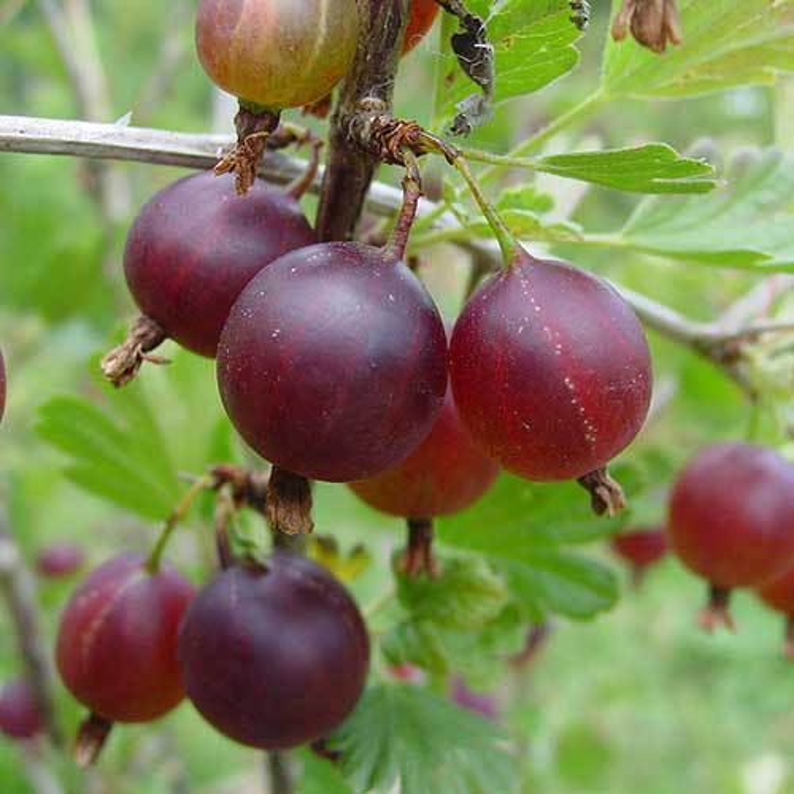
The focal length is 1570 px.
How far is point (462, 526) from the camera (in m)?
0.171
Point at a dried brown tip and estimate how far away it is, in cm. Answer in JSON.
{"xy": [248, 145], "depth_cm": 11.9}
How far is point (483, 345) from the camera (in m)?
0.120
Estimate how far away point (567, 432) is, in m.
0.120
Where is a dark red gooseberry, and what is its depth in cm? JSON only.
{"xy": [332, 361], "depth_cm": 11.2}
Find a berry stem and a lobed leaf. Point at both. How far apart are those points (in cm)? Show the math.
Berry stem: at (405, 210), depth ≈ 11.7 cm
Lobed leaf: at (634, 170), depth ≈ 12.3 cm
Offset across the image ≈ 1.8 cm
Depth offset = 12.3 - 11.7 = 0.6 cm
Total distance = √(offset across the image² + depth offset²) = √(1.8² + 0.6²) = 1.9 cm
